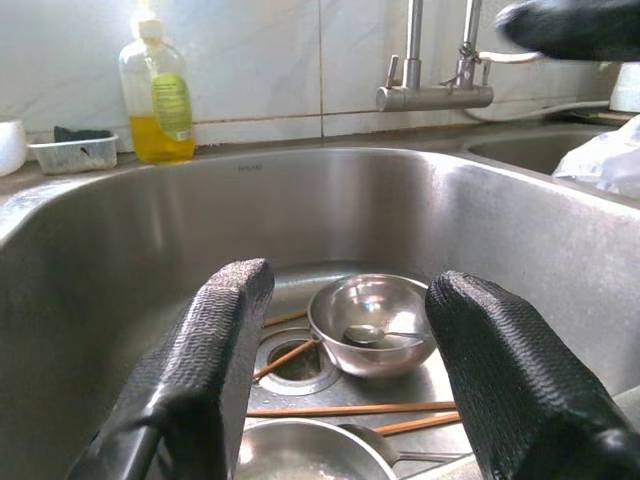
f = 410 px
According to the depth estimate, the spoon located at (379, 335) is 45 cm from the camera.
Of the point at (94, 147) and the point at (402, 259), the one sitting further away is the point at (402, 259).
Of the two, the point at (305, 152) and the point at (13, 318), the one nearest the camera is the point at (13, 318).
